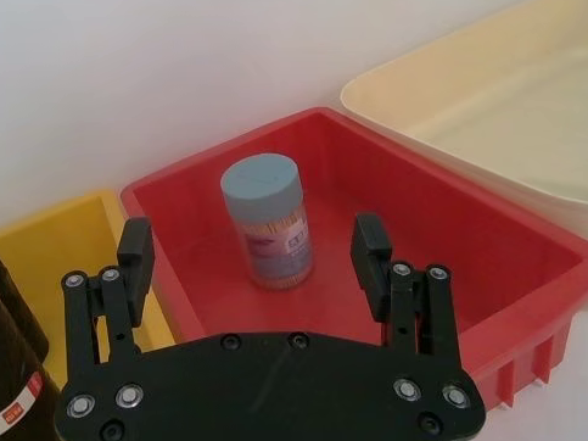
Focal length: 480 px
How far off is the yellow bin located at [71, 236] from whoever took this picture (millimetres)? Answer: It's roughly 358 mm from the lens.
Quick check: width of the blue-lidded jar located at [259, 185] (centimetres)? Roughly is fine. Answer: Maybe 4 cm.
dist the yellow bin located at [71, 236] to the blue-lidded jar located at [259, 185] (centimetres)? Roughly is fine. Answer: They're about 16 cm apart.
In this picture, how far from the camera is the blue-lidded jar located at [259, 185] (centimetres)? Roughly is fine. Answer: Close to 30 cm.
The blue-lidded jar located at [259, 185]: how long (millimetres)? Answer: 92 mm end to end.
